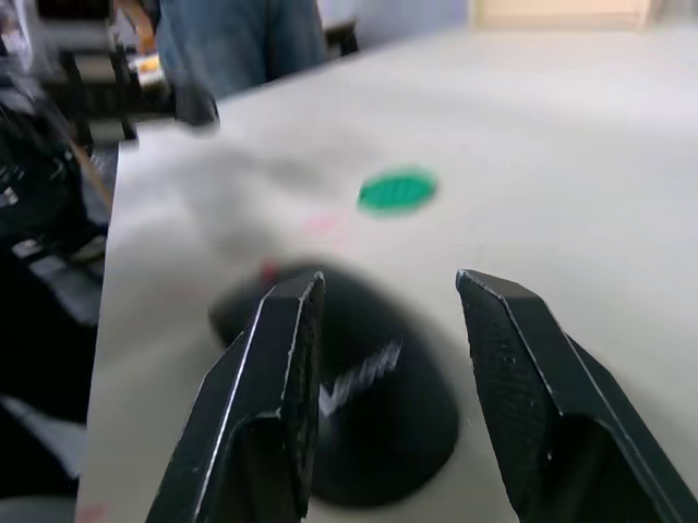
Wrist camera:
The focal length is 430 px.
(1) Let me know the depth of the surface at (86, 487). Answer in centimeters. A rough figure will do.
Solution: About 13 centimeters
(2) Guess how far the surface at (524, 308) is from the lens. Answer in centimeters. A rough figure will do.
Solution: About 7 centimeters
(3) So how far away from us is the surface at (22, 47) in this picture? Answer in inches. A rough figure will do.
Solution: About 9 inches
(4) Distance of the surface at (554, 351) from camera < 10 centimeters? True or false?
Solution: True
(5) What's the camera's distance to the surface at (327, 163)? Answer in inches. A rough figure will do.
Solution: About 12 inches
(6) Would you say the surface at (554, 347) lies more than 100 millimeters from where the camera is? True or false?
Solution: False
